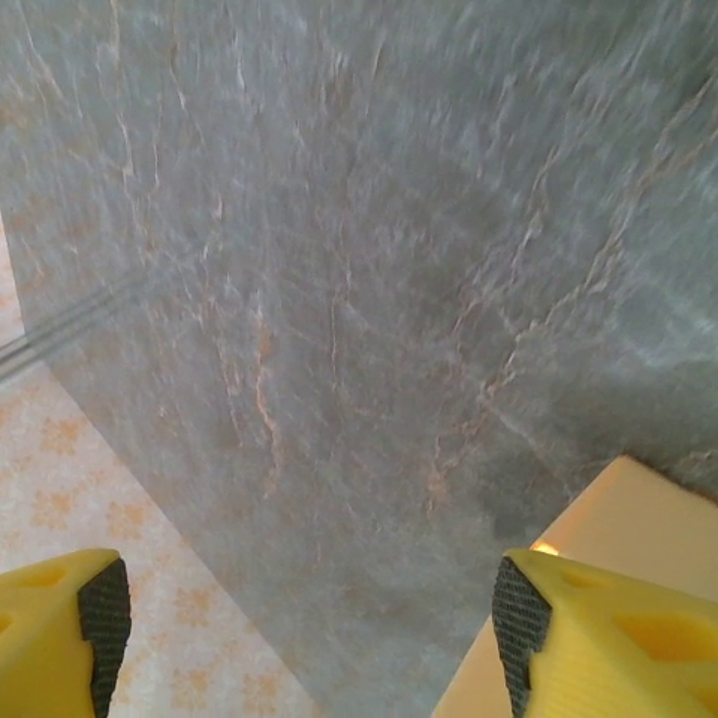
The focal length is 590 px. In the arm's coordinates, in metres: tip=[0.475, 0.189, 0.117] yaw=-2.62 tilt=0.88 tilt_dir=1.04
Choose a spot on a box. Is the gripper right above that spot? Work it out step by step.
Box: at (617, 539)
Spot straight below the gripper: (600, 293)
Gap right in the picture ~ 0.034 m
Gap up in the picture ~ -0.040 m
Picture right, in the arm's axes = (cos(yaw), sin(yaw)) = (cos(-2.62), sin(-2.62)) = (-0.867, -0.498)
Picture up, in the arm's axes = (-sin(yaw), cos(yaw)) = (0.498, -0.867)
Move = gap right * picture right + gap up * picture up = 0.034 * (-0.867, -0.498) + (-0.040) * (0.498, -0.867) = (-0.049, 0.018) m
New position = tip + move = (0.475, 0.189) + (-0.049, 0.018) = (0.426, 0.207) m
Length of the move = sqrt((-0.049)**2 + 0.018**2) = 0.052 m
Lined up (within 0.02 m)? 0.052 >= 0.02, so no
